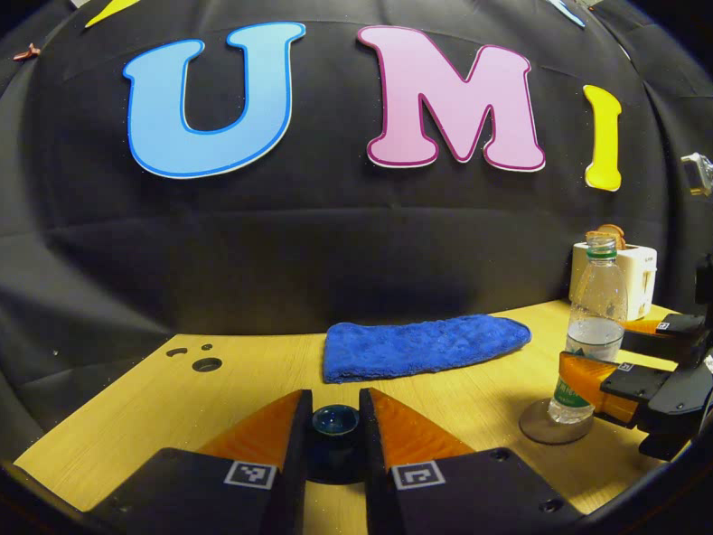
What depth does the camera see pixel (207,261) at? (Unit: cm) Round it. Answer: Pixel (207,261) sits about 44 centimetres away.
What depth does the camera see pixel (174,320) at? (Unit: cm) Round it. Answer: Pixel (174,320) sits about 50 centimetres away.
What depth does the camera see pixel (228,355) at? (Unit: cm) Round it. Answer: Pixel (228,355) sits about 47 centimetres away.
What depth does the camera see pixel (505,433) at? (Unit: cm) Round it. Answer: Pixel (505,433) sits about 24 centimetres away.
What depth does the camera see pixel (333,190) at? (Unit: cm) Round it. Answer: Pixel (333,190) sits about 42 centimetres away.
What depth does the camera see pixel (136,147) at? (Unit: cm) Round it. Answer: Pixel (136,147) sits about 32 centimetres away.
